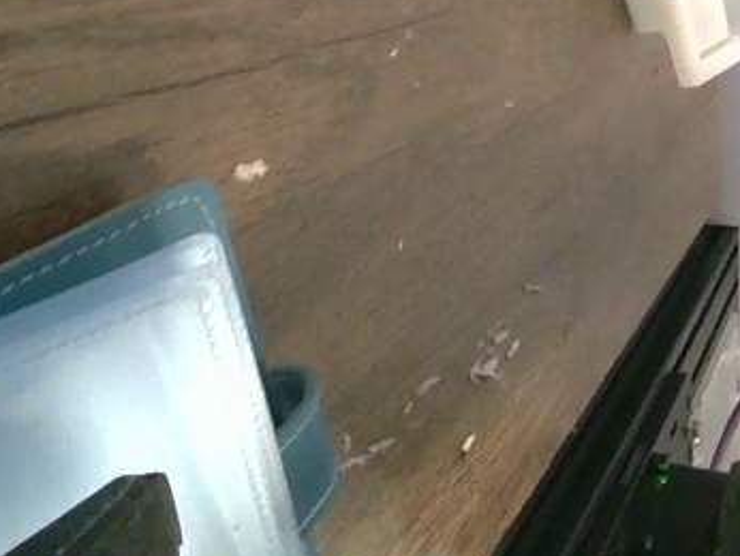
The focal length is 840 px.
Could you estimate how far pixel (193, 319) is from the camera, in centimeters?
12.1
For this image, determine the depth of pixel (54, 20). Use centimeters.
13.0
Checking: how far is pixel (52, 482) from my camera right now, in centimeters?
11.4
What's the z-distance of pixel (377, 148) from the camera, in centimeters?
20.8
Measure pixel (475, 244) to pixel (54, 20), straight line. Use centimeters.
15.5
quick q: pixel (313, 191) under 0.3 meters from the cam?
Yes
